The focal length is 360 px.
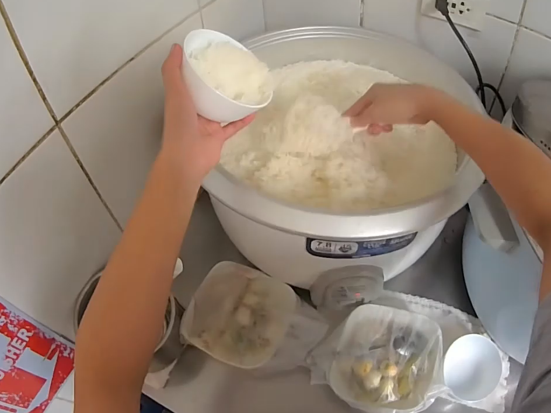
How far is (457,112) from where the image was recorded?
33.5 centimetres

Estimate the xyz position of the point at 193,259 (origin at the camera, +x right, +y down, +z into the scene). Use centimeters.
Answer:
(-17.1, 11.2, 73.9)

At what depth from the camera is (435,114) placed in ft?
1.187

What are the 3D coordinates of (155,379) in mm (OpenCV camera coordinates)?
(-185, 281, 505)

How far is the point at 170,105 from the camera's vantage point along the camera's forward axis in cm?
30.5

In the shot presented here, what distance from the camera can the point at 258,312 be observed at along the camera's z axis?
0.521 meters

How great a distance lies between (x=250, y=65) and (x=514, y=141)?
0.281m

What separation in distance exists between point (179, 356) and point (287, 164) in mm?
350

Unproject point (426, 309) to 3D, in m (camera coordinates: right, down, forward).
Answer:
(0.259, 0.177, 0.557)

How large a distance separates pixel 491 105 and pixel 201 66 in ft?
1.975

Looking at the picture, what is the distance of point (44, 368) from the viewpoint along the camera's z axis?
17.00 inches

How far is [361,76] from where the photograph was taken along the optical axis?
1.996 feet

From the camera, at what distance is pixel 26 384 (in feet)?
1.323

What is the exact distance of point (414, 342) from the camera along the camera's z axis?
47.5 cm

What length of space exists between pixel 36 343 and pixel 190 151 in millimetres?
384

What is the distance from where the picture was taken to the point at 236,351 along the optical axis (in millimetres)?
484
